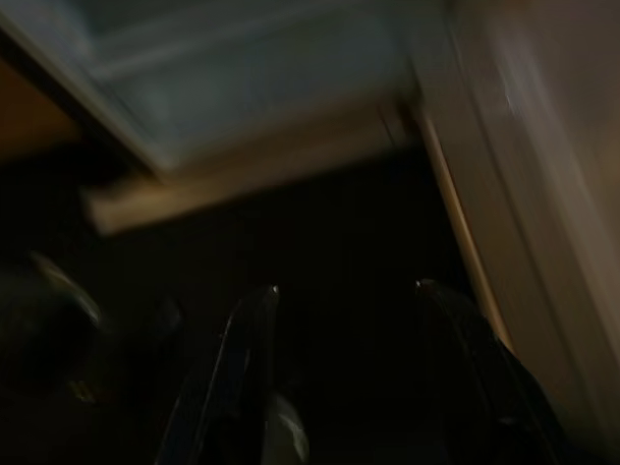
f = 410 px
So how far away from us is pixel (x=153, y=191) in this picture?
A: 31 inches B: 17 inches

A

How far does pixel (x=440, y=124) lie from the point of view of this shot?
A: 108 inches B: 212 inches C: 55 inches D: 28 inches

D

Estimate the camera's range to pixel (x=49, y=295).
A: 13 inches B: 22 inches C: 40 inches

A

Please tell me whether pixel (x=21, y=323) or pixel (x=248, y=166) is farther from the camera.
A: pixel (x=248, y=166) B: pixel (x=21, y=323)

A

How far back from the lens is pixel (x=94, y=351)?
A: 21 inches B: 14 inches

B

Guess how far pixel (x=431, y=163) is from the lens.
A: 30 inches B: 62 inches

A

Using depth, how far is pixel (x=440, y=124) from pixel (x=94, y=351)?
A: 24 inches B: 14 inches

A

